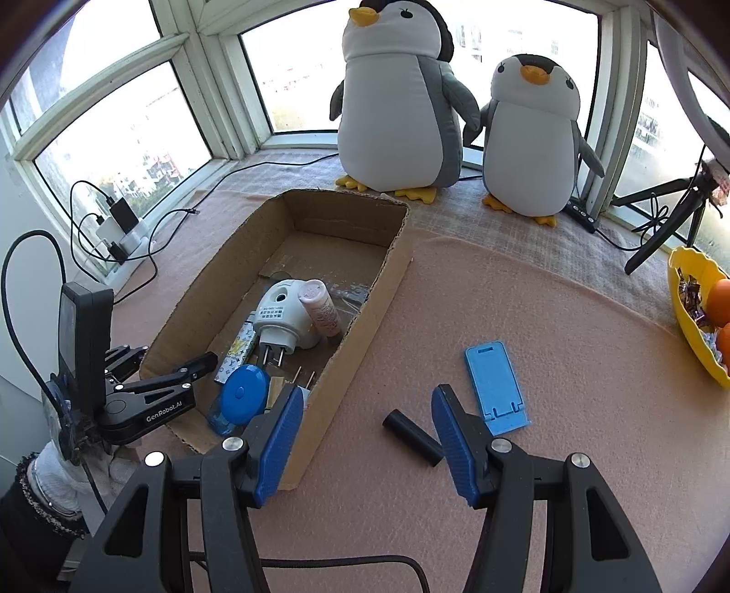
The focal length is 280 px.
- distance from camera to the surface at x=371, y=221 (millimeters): 282
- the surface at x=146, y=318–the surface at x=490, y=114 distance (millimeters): 525
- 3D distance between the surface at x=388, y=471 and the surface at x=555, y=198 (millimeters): 344
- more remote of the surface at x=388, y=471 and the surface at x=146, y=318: surface at x=146, y=318
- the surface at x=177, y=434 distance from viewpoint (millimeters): 156
